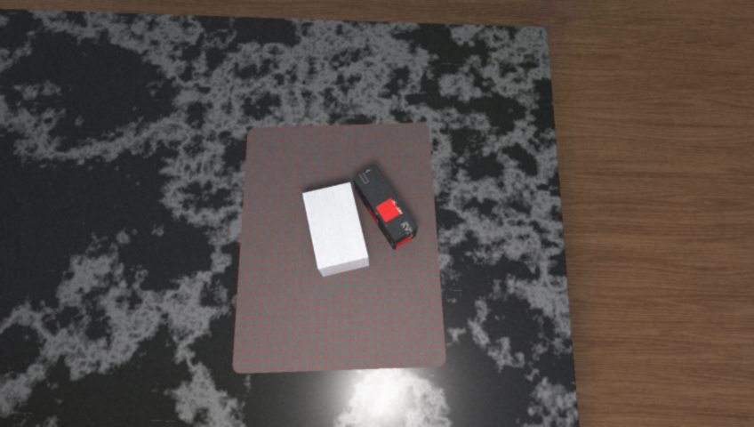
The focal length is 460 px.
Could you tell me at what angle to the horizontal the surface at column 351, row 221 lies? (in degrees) 0 degrees
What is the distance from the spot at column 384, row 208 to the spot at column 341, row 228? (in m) 0.073 metres
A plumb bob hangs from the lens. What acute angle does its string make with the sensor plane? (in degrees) 72 degrees
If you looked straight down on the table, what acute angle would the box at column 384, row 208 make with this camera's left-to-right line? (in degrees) 58 degrees
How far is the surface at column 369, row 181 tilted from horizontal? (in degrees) 0 degrees
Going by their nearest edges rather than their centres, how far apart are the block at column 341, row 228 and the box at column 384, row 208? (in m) 0.009 metres
